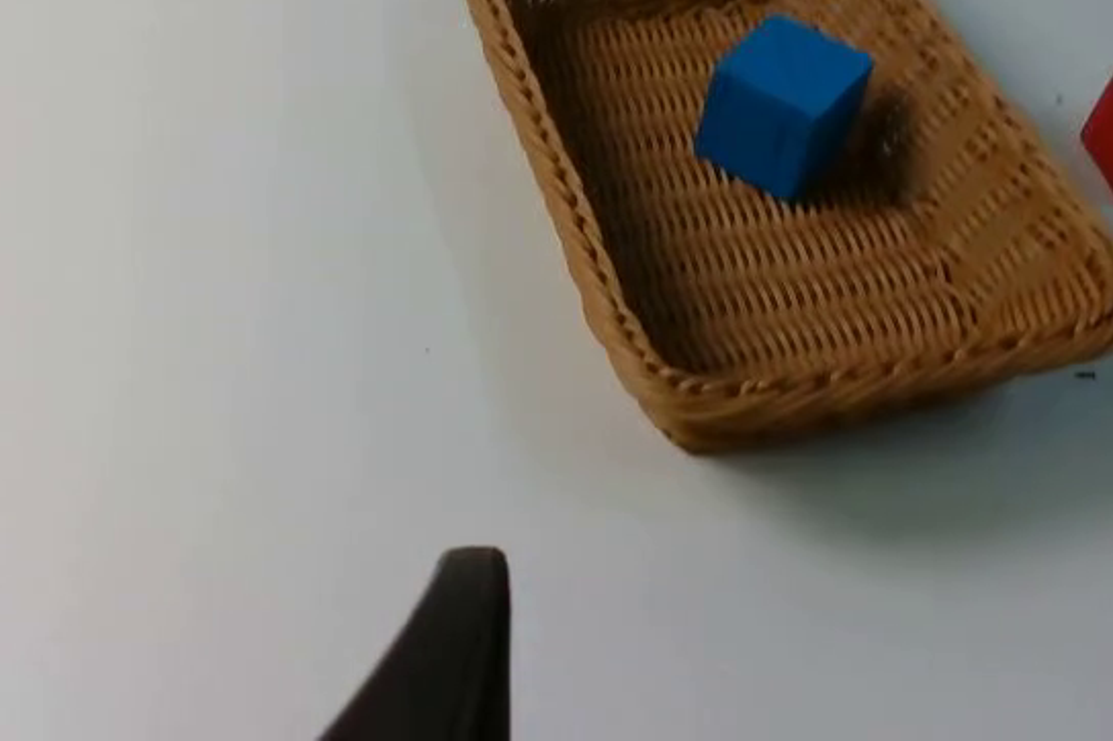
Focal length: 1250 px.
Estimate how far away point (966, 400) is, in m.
0.494
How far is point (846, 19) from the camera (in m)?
0.589
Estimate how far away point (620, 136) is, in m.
0.562
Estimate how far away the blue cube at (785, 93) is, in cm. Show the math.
True size ≈ 6.8 cm
Endpoints: (744, 179), (815, 31)
Size in pixels = √((815 − 744)² + (179 − 31)²) = 164 px
Distance = focal length × true size / size in pixels = 1250 × 6.8 / 164 = 51.8 cm
